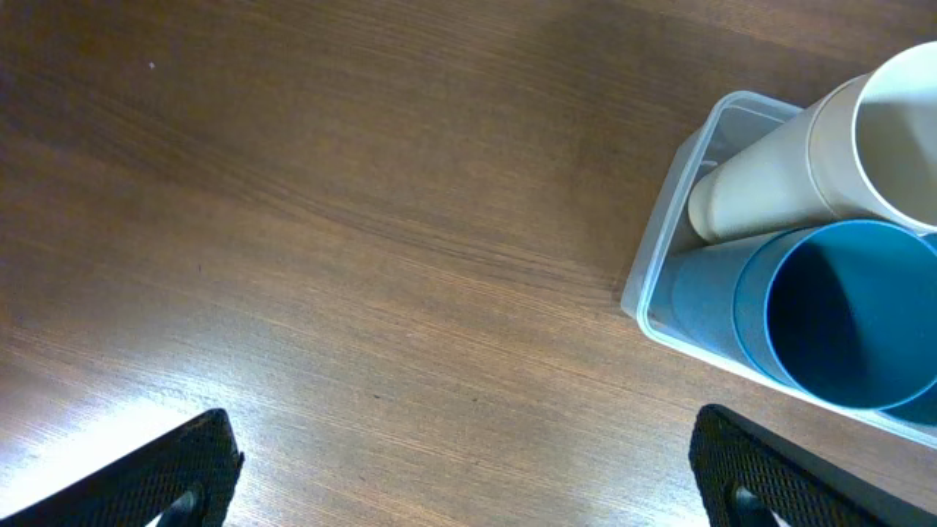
- Wrist camera view: which way, up or down, to aim the gripper at the container at (747,114)?
- up
- Given the gripper's current pointing direction, how far ahead of the fingertips is the container at (747,114)?
- 27.2 centimetres
